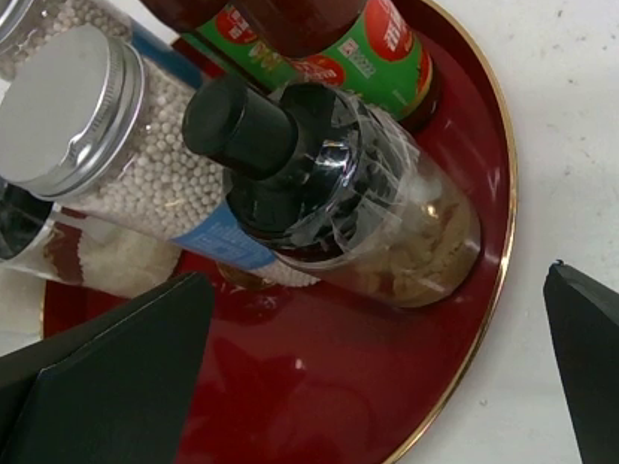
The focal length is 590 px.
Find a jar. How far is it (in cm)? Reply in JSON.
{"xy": [331, 185], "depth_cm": 17.8}
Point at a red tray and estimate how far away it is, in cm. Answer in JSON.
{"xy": [322, 381], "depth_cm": 28.0}
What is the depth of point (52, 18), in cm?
25.3
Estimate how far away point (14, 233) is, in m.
0.268
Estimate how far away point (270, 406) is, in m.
0.288
